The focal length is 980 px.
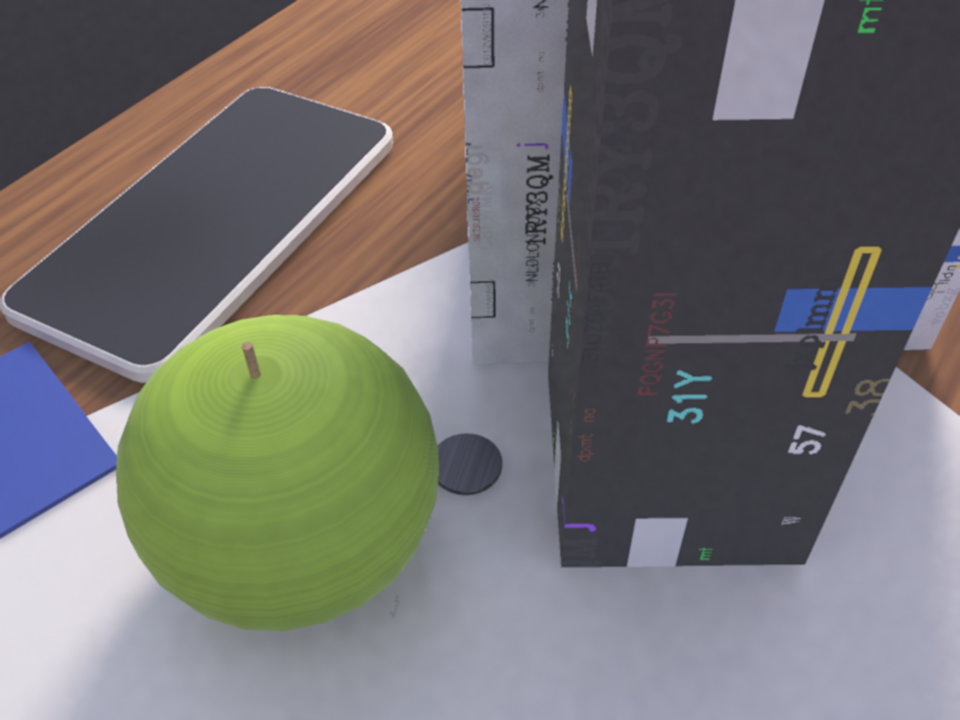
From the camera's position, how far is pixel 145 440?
22.7 centimetres

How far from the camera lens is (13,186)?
0.399 metres

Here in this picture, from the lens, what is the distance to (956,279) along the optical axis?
0.306 m

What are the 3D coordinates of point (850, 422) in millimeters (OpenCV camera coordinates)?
(86, 15, 228)

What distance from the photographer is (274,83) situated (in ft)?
1.466

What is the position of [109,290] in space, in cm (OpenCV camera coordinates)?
(-13.1, -2.5, 34.5)

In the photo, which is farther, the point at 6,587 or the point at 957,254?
the point at 957,254

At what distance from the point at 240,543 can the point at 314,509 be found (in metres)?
0.018

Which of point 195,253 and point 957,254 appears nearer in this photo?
point 957,254

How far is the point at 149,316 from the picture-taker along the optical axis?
336mm

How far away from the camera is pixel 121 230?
366mm

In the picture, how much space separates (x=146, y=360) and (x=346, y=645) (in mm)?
122

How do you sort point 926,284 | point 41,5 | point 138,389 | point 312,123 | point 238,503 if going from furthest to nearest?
point 41,5
point 312,123
point 138,389
point 238,503
point 926,284

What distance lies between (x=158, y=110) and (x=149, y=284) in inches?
4.87

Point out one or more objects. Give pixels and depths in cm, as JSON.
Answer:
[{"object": "coin", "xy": [468, 464], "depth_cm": 30.0}]

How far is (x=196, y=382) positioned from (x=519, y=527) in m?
0.107

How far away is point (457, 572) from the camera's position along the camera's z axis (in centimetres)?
27.8

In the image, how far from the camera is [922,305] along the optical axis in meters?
0.199
